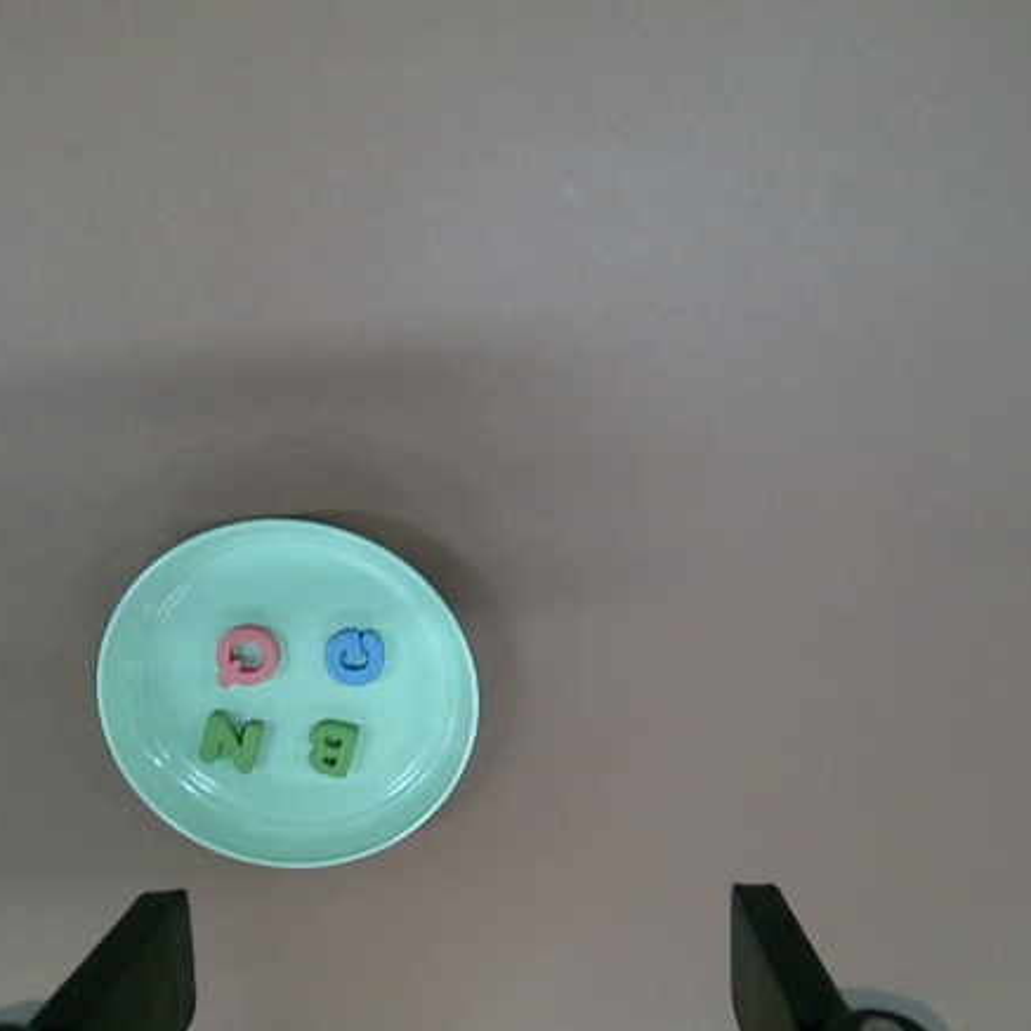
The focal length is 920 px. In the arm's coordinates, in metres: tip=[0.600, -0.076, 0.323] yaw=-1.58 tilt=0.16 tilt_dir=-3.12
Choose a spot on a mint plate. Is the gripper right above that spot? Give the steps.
Mint plate: at (411, 708)
Going straight down, the gripper lands at: (491, 516)
Error right in the image ~ -0.045 m
Error up in the image ~ -0.107 m
Image right, in the arm's axes = (cos(yaw), sin(yaw)) = (cos(-1.58), sin(-1.58)) = (-0.009, -1.000)
Image up, in the arm's axes = (-sin(yaw), cos(yaw)) = (1.000, -0.009)
Move = error right * image right + error up * image up = -0.045 * (-0.009, -1.000) + (-0.107) * (1.000, -0.009) = (-0.107, 0.046) m
Goal = tip + move = (0.600, -0.076) + (-0.107, 0.046) = (0.493, -0.030) m
Distance to move = sqrt((-0.107)**2 + 0.046**2) = 0.116 m
Lined up (within 0.02 m)? 0.116 >= 0.02, so no
